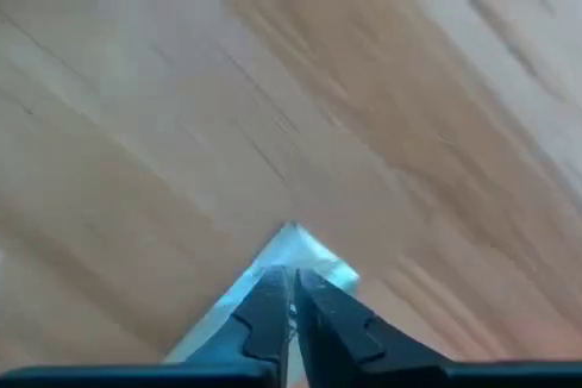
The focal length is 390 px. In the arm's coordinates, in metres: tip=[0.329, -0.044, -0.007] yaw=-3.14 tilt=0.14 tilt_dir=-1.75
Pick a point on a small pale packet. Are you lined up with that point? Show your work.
Small pale packet: at (301, 255)
Where the gripper would land: (289, 270)
Gap right in the picture ~ 0.004 m
Gap up in the picture ~ 0.005 m
Picture right, in the arm's axes = (cos(yaw), sin(yaw)) = (cos(-3.14), sin(-3.14)) = (-1.000, -0.002)
Picture up, in the arm's axes = (-sin(yaw), cos(yaw)) = (0.002, -1.000)
Move = gap right * picture right + gap up * picture up = 0.004 * (-1.000, -0.002) + 0.005 * (0.002, -1.000) = (-0.004, -0.005) m
New position = tip + move = (0.329, -0.044) + (-0.004, -0.005) = (0.325, -0.049) m
Distance to move = sqrt((-0.004)**2 + (-0.005)**2) = 0.006 m
Lined up (within 0.02 m)? 0.006 < 0.02, so yes
